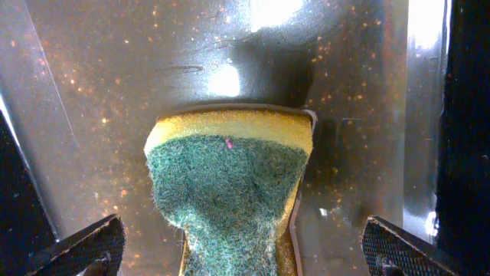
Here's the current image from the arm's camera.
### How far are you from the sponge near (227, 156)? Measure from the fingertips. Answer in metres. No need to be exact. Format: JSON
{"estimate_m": 0.03}

